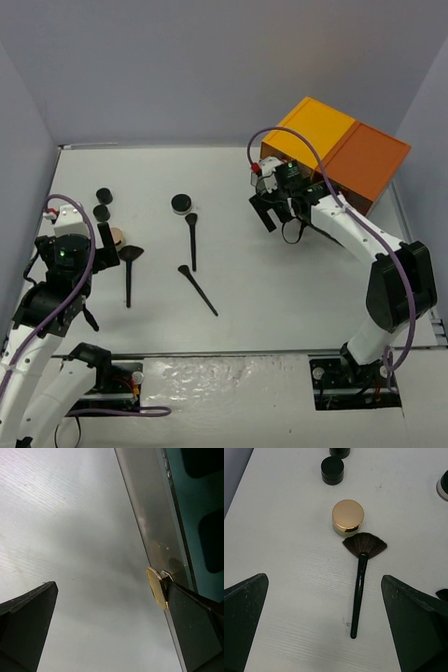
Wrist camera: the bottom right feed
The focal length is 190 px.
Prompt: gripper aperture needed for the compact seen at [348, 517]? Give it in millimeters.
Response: 53

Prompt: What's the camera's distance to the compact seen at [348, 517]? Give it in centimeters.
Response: 32.8

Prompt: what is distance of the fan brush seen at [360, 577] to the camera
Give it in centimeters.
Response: 34.1

